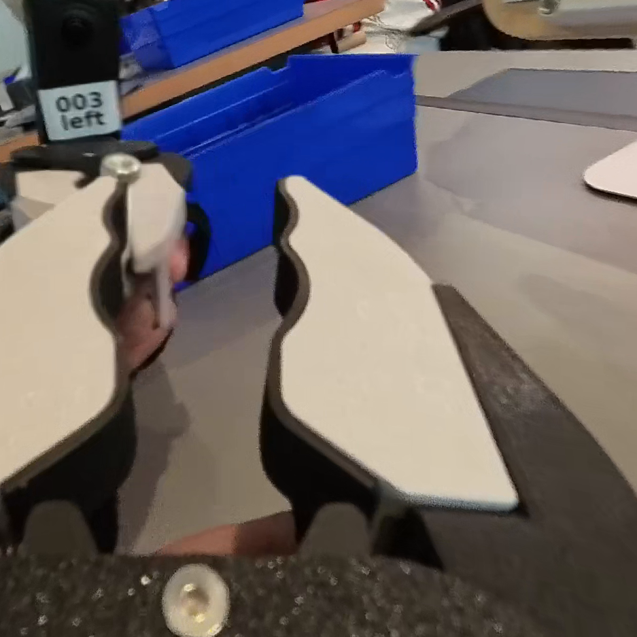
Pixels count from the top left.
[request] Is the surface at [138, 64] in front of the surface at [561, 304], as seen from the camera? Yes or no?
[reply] no
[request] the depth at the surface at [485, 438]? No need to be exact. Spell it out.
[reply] eight centimetres
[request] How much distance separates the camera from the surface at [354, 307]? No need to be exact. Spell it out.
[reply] nine centimetres
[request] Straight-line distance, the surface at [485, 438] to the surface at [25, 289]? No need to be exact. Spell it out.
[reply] seven centimetres
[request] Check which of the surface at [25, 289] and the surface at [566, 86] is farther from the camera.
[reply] the surface at [566, 86]
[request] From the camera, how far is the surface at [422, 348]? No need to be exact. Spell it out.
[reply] nine centimetres
